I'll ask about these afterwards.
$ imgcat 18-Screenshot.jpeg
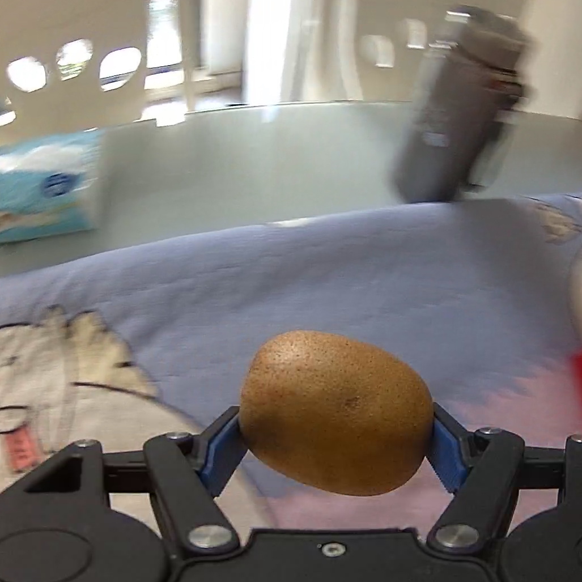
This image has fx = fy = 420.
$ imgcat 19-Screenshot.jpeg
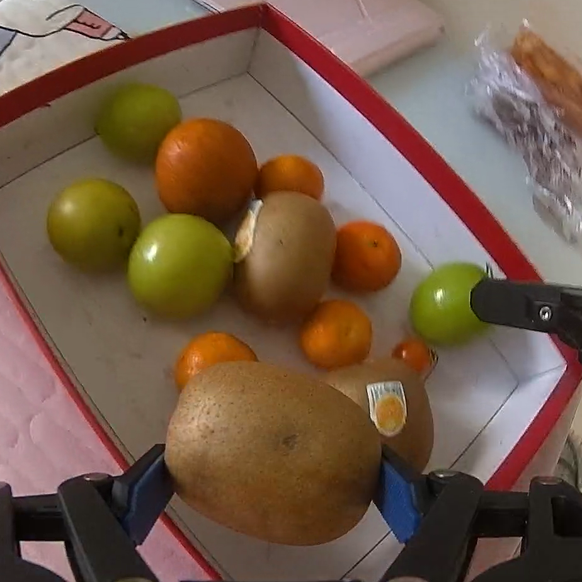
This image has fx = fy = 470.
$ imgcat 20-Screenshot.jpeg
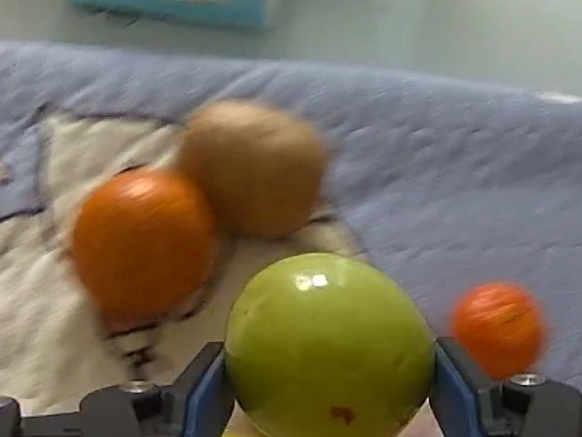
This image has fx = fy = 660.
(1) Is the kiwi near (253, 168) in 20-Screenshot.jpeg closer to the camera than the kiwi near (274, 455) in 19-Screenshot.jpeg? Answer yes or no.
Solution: no
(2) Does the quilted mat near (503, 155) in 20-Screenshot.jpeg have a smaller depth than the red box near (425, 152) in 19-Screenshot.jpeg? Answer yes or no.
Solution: no
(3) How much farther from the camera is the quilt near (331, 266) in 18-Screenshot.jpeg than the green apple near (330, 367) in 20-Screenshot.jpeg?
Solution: 18.5cm
